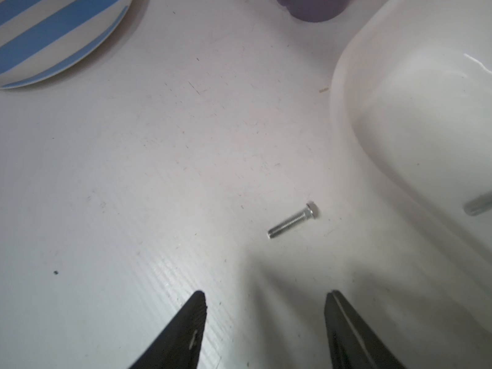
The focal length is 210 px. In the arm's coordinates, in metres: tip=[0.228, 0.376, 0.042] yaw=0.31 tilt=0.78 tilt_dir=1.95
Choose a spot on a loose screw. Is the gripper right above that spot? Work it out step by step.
Loose screw: pixel (293, 220)
Where the gripper would land: (268, 290)
Gap right in the image ≈ 0.016 m
Gap up in the image ≈ 0.040 m
Image right, in the arm's axes = (cos(yaw), sin(yaw)) = (cos(0.31), sin(0.31)) = (0.952, 0.305)
Image up, in the arm's axes = (-sin(yaw), cos(yaw)) = (-0.305, 0.952)
Move = gap right × image right + gap up × image up = 0.016 × (0.952, 0.305) + 0.040 × (-0.305, 0.952) = (0.003, 0.043) m
Target = tip + move = (0.228, 0.376) + (0.003, 0.043) = (0.231, 0.419) m
Length of the move = √(0.003² + 0.043²) = 0.043 m
Lined up (within 0.02 m)? 0.043 ≥ 0.02, so no
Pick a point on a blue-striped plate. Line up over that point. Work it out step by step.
Blue-striped plate: pixel (32, 39)
Where the gripper would land: (268, 290)
Gap right in the image ≈ -0.226 m
Gap up in the image ≈ 0.199 m
Image right, in the arm's axes = (cos(yaw), sin(yaw)) = (cos(0.31), sin(0.31)) = (0.952, 0.305)
Image up, in the arm's axes = (-sin(yaw), cos(yaw)) = (-0.305, 0.952)
Move = gap right × image right + gap up × image up = -0.226 × (0.952, 0.305) + 0.199 × (-0.305, 0.952) = (-0.276, 0.121) m
Target = tip + move = (0.228, 0.376) + (-0.276, 0.121) = (-0.048, 0.497) m
Length of the move = √((-0.276)² + 0.121²) = 0.301 m
Lined up before moving (within 0.02 m)? 0.301 ≥ 0.02, so no
